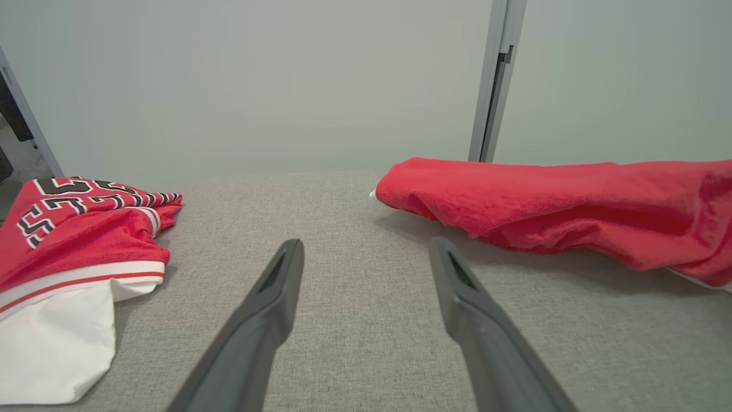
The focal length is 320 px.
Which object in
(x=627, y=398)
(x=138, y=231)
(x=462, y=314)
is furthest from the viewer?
(x=138, y=231)

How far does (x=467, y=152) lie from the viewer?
0.73 m

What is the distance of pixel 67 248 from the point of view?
0.782 feet

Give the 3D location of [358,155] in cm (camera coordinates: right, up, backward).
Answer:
(-1.7, 11.3, -72.1)

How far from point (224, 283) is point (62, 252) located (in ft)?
0.40

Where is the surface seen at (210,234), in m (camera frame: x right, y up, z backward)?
(-0.152, -0.028, -0.313)

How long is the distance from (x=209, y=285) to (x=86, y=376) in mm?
88

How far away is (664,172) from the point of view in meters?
0.20

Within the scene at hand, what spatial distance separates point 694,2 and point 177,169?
3.731 ft

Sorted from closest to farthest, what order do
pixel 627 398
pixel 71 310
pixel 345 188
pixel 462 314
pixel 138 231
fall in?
pixel 462 314 → pixel 627 398 → pixel 71 310 → pixel 138 231 → pixel 345 188

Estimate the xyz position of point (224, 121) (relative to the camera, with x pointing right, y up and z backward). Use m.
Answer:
(-0.297, 0.175, -0.667)

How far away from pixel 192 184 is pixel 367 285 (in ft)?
0.98

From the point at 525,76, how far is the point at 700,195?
21.33 inches

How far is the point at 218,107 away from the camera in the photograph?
65.3cm

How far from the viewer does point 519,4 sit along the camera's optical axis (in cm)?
59.0

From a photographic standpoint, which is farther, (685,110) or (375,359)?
(685,110)

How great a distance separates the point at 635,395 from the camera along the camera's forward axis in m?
0.17

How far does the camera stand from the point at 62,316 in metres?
0.21

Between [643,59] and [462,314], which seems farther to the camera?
[643,59]

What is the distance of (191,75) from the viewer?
0.62 meters

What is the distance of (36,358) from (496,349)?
0.28 metres

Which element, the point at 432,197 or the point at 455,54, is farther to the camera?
the point at 455,54

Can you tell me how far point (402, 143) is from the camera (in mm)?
710
